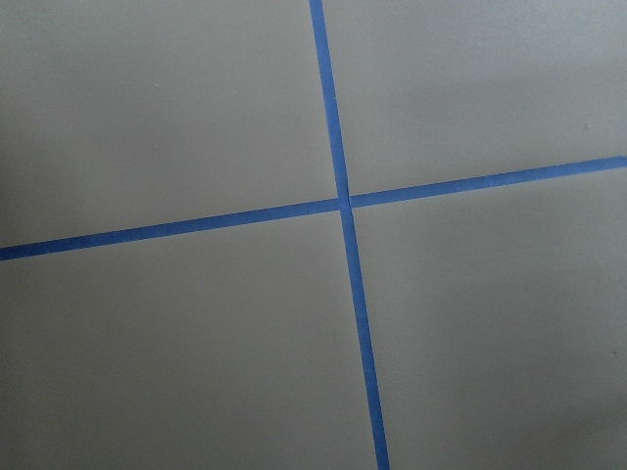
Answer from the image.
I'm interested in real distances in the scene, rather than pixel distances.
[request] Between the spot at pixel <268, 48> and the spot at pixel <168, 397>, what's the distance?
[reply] 0.288 m
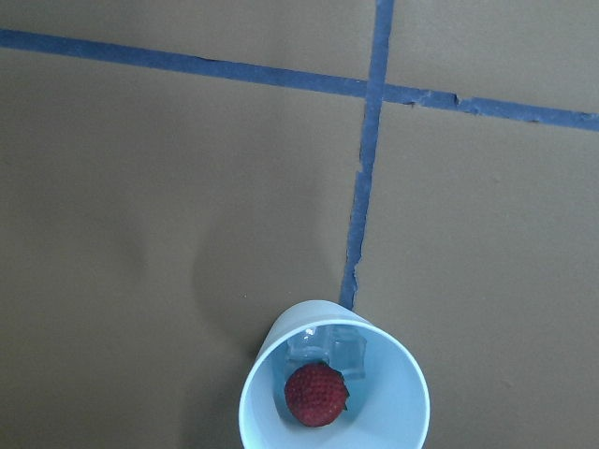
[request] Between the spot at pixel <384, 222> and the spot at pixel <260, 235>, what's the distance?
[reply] 0.072 m
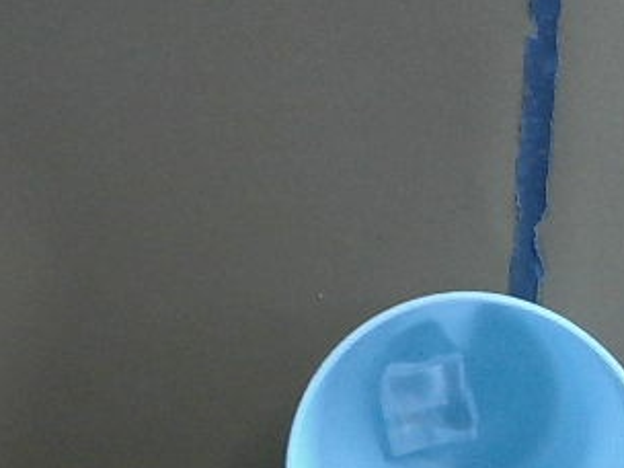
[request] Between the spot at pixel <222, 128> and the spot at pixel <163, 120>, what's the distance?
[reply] 0.018 m
